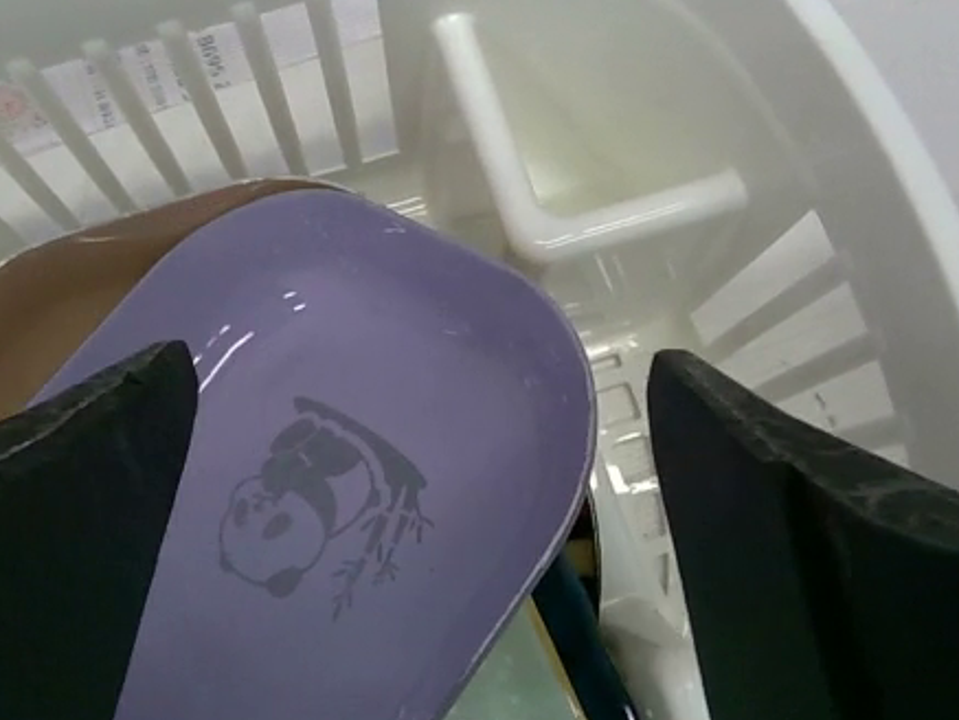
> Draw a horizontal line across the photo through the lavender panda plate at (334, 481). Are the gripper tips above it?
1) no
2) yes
2
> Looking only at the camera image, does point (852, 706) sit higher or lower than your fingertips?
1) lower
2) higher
1
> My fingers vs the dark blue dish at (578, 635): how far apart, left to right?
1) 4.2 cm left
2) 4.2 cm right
2
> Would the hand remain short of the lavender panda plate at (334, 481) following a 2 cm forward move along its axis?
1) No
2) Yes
1
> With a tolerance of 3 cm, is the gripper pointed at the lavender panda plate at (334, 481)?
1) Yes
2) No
2
